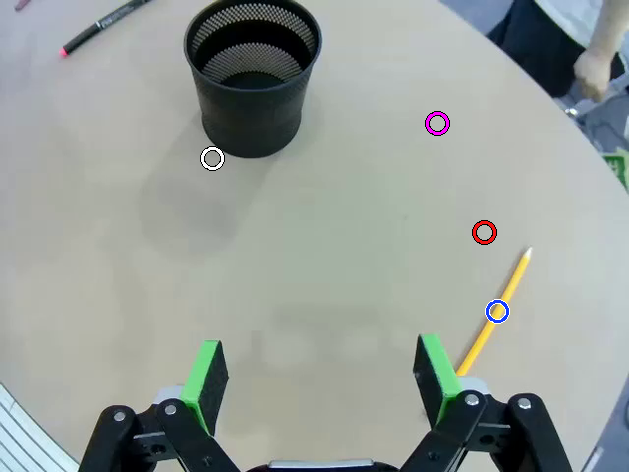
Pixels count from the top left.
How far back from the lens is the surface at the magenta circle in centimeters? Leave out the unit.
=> 30.4
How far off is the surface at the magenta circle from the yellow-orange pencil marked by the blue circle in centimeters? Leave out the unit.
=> 17.8
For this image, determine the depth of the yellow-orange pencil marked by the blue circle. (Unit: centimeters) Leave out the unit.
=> 28.0
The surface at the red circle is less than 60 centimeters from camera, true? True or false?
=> True.
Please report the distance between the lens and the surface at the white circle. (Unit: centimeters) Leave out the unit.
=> 26.8
